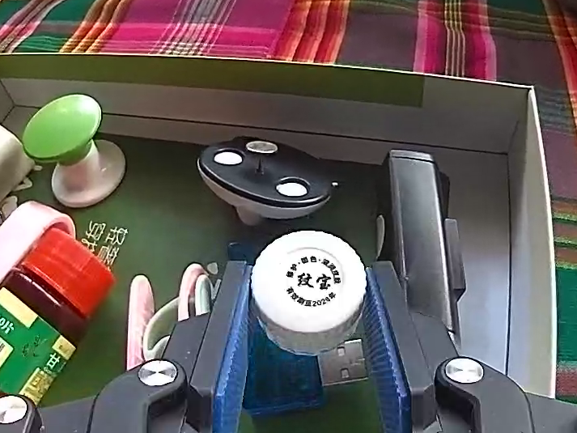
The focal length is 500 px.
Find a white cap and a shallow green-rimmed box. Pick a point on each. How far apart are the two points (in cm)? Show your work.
White cap: at (308, 279), depth ≈ 11.2 cm
Shallow green-rimmed box: at (165, 108), depth ≈ 20.0 cm
Difference across the image ≈ 7.5 cm
Depth difference = 20.0 − 11.2 = 8.8 cm
Total distance = √(difference across the image² + depth difference²) = √(7.5² + 8.8²) = 11.6 cm
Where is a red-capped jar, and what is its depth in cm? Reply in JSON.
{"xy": [30, 326], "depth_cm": 12.0}
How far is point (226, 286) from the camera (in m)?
0.11
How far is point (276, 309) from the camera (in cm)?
10.6
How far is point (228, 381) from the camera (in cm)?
8.1
